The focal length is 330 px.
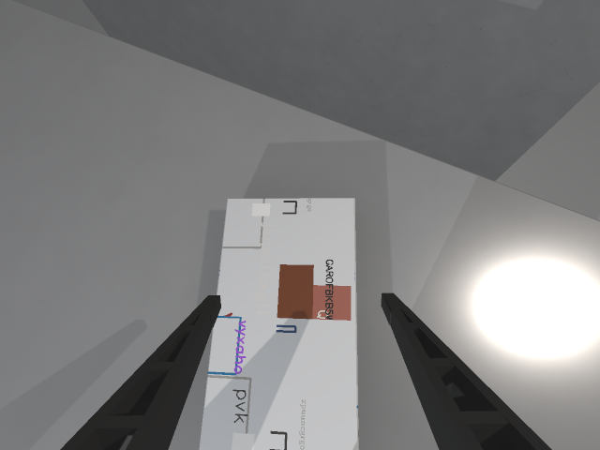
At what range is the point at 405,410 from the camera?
0.652ft

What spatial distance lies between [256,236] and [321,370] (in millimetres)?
90

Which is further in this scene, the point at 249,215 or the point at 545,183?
the point at 545,183

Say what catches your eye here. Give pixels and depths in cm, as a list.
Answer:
- box (285, 328): 19.6 cm

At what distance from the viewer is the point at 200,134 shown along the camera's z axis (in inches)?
10.83

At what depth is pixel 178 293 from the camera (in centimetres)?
23.5

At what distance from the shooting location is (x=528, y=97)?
22.67 inches

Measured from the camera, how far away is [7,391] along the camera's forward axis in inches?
8.91

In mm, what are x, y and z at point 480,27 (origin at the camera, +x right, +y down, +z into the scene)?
(277, -303, 509)

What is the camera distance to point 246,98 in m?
0.281

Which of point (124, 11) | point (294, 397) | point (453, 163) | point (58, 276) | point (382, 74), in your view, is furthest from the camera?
point (124, 11)

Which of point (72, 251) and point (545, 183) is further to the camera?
point (545, 183)

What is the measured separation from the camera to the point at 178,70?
29.9 centimetres

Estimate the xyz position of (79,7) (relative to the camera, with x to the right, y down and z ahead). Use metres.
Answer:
(-1.147, -1.128, 1.720)

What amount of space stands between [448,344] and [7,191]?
0.360 meters

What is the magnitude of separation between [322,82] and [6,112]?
0.642 metres

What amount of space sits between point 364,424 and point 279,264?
10.8 cm

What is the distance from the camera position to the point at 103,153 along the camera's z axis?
10.99 inches
